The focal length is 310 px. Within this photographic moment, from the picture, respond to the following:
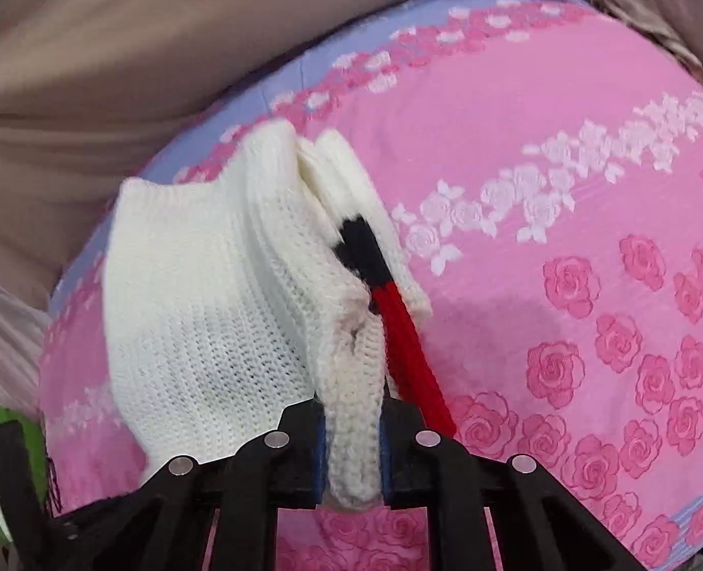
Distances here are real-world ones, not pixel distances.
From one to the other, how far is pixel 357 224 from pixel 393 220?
53mm

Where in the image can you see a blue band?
[361,43]

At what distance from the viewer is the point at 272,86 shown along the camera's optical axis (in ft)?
1.329

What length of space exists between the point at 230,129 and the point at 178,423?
1.394ft

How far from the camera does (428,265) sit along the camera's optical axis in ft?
0.643

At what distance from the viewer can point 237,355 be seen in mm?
141

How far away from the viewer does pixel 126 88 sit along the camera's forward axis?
38.0cm

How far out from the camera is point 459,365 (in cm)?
16.5

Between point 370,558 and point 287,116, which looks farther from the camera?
point 287,116

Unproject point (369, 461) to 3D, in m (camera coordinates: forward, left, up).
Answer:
(0.082, -0.005, -0.052)

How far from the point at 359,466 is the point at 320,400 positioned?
25 mm

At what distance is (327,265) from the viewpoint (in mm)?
129

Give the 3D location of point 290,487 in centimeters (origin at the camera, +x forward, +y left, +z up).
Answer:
(6.1, 1.4, -4.6)

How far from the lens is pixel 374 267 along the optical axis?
161mm

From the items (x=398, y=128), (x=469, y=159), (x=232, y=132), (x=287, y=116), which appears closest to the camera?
(x=469, y=159)

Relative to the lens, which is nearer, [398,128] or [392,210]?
[392,210]

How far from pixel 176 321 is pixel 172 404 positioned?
46mm

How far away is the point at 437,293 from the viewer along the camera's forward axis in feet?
0.613
